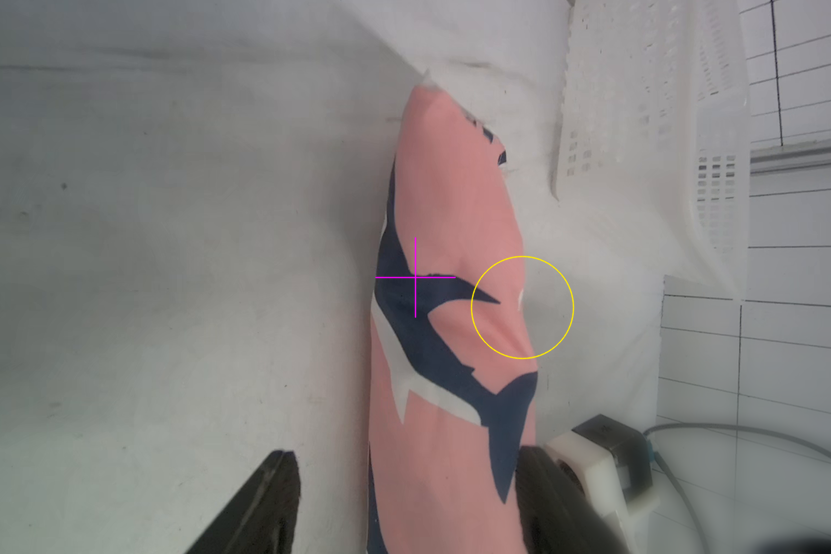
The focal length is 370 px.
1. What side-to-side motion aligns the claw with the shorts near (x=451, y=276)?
right by 2.7 centimeters
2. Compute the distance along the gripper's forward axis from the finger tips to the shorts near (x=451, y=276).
~7.3 centimeters
